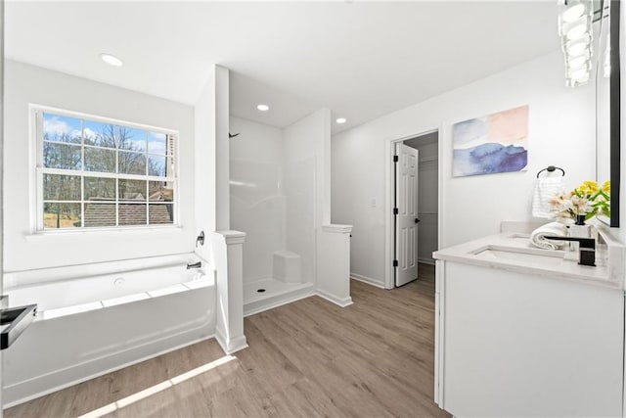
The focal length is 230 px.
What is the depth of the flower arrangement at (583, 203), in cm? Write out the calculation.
Edges: (549, 205), (610, 197)
Actual size ≈ 36.0 cm
Size in pixels = √((610 - 549)² + (205 - 197)²) = 62 px
Distance = focal length × actual size / size in pixels = 230 × 36.0 / 62 = 133.5 cm
